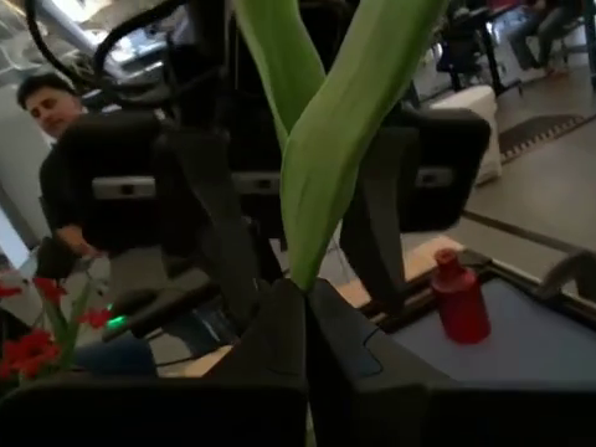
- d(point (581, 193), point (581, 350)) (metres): 2.33
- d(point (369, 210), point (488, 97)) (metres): 2.95
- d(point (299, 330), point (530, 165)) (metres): 3.31
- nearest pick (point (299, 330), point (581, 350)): point (299, 330)
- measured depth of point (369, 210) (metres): 0.15
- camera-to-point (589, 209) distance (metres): 2.25
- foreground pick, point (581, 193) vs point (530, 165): point (581, 193)
